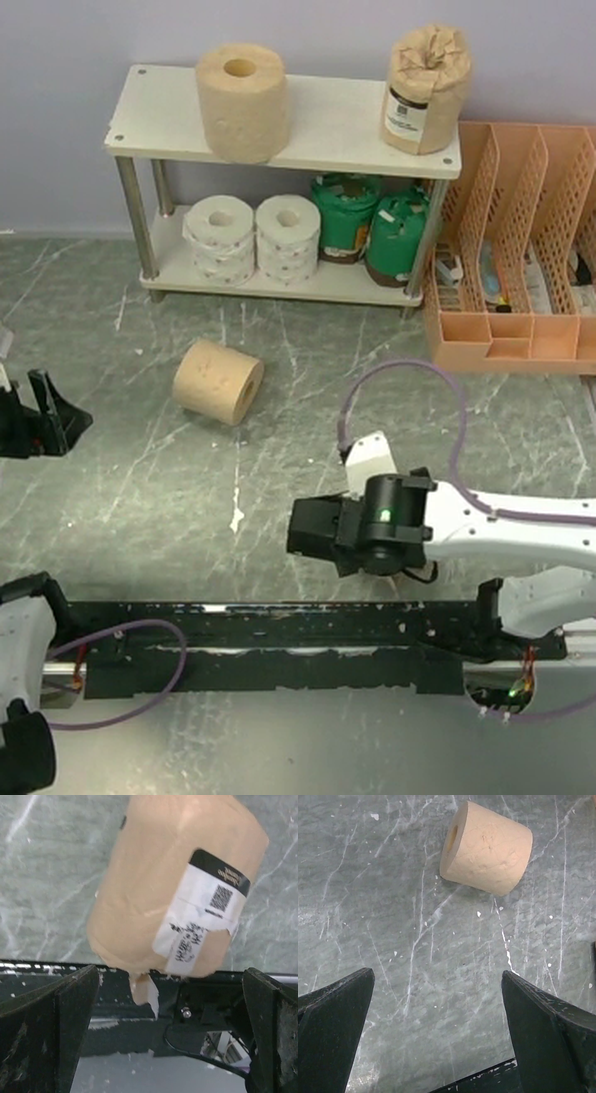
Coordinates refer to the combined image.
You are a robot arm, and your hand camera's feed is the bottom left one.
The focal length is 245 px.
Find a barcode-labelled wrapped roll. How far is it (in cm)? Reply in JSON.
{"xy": [176, 888], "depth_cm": 14.3}
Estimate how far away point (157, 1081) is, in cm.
33.0
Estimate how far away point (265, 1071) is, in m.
0.110
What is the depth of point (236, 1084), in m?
0.382
